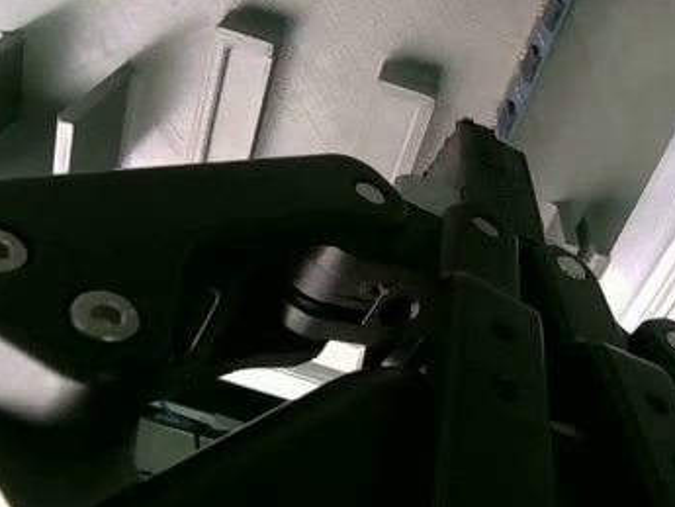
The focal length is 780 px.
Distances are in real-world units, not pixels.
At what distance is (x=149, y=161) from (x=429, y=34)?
0.100 meters

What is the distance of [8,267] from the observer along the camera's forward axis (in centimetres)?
7.9

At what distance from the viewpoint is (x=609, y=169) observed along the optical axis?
235 mm

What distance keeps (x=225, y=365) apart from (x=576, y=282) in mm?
57

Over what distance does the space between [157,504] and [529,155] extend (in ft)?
0.627

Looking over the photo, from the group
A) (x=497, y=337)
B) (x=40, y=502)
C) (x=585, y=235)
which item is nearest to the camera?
(x=40, y=502)

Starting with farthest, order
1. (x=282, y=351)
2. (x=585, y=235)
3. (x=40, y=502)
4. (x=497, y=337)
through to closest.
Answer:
(x=585, y=235) → (x=282, y=351) → (x=497, y=337) → (x=40, y=502)

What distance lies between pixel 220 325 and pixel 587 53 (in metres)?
0.157

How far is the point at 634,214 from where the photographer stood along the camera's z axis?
0.247m

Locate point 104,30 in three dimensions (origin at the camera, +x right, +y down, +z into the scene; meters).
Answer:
(-0.068, -0.066, 0.235)

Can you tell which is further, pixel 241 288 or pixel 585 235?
pixel 585 235

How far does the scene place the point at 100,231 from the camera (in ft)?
0.288

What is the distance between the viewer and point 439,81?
22.7cm

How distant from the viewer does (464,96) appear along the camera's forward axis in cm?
22.9

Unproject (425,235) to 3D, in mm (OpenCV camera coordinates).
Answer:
(14, -3, 120)

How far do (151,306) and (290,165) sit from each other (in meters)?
0.038

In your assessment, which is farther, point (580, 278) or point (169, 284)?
point (580, 278)

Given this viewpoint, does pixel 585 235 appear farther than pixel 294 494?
Yes

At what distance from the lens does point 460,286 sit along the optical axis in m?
0.099

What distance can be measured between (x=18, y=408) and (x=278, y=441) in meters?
0.024

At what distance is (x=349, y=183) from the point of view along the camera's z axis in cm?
11.6

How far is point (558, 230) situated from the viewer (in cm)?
23.6

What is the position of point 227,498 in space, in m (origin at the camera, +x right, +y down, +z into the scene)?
(-0.009, 0.021, 0.069)
